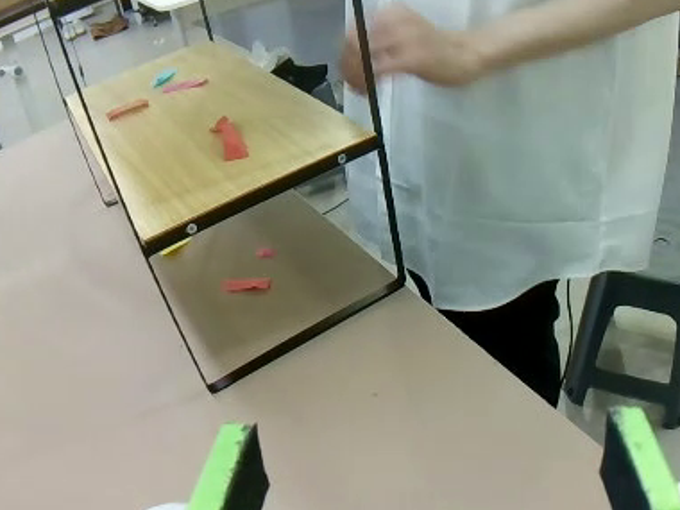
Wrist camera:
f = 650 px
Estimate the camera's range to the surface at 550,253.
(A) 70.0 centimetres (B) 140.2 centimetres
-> A
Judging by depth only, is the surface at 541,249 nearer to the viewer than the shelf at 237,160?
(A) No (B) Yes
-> A
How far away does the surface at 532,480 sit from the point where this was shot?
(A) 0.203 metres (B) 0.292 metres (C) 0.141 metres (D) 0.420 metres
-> D
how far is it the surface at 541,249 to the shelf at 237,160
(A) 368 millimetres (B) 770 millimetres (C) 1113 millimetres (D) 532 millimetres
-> A
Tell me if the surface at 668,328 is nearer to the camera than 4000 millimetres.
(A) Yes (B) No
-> A
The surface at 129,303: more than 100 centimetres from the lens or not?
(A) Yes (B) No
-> B
